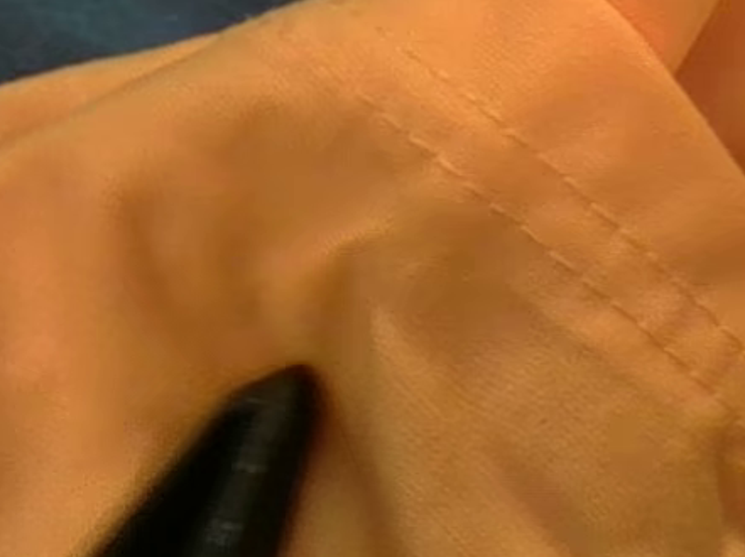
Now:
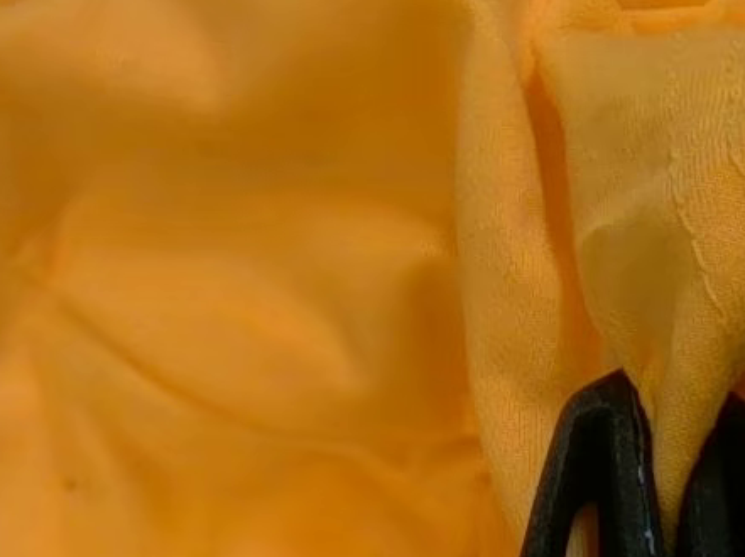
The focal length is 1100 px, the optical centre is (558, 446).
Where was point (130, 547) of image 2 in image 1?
out of view
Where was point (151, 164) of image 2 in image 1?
out of view
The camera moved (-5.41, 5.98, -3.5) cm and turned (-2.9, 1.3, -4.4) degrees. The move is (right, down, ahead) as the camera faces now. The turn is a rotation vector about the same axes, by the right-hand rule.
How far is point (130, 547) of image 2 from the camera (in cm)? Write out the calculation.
In image 1: out of view, so can't triangulate
Estimated depth ≈ 16.7 cm
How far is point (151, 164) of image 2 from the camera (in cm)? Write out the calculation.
In image 1: out of view, so can't triangulate
Estimated depth ≈ 15.5 cm
